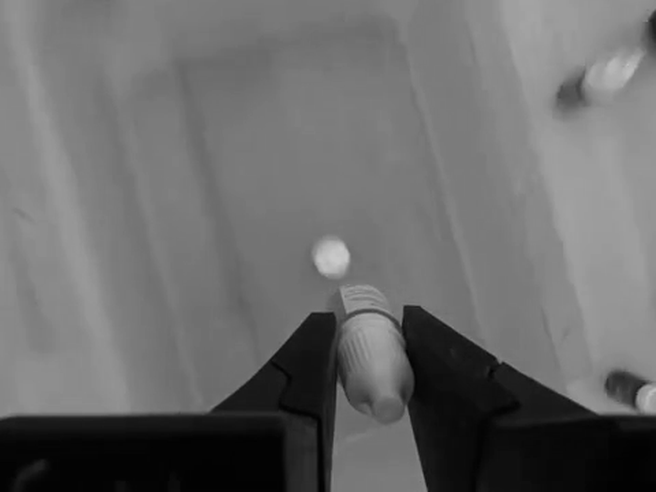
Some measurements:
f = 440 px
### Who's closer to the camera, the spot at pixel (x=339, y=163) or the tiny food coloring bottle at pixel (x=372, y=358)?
the tiny food coloring bottle at pixel (x=372, y=358)

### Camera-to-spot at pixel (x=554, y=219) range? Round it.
10 in

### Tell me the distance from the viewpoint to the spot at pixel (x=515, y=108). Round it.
10 in

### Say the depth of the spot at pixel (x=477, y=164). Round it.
10 in

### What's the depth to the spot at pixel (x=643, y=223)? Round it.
10 in

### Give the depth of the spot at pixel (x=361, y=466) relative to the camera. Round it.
10 in

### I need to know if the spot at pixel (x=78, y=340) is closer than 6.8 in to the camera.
no

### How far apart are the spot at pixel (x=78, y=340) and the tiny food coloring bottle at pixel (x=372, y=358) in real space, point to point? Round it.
8 in

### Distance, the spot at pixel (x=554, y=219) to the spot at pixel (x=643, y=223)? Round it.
2 in

